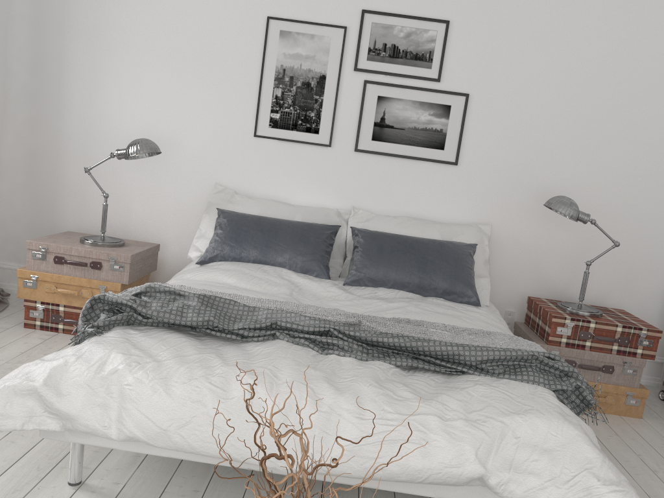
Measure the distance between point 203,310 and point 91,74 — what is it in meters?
2.54

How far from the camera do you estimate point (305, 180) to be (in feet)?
13.3

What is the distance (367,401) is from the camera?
6.31ft

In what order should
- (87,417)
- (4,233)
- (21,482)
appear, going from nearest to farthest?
(87,417)
(21,482)
(4,233)

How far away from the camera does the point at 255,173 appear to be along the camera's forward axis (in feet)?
13.3

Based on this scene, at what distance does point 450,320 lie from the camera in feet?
9.43

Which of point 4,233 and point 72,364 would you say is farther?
point 4,233

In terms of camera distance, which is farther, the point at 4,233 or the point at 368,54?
the point at 4,233

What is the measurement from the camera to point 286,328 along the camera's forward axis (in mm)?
2348

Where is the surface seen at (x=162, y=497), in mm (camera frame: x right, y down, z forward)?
(-609, 891, 2065)

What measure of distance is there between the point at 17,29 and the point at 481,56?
3208 millimetres

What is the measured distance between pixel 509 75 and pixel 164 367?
3063 mm

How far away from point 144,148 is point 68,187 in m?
1.02

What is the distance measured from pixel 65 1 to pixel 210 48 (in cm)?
105

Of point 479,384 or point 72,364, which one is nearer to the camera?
point 72,364

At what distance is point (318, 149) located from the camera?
4.02 meters

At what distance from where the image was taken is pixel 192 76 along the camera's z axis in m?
3.99

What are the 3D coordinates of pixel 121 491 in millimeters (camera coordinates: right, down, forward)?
(-756, 871, 2067)

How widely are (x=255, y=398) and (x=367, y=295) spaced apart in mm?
1526

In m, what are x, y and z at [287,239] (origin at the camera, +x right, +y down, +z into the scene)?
(-0.27, -0.06, 3.51)

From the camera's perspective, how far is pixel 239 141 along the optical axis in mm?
4039

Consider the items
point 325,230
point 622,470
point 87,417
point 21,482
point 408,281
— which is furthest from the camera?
point 325,230

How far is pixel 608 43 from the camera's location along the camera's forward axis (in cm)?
383
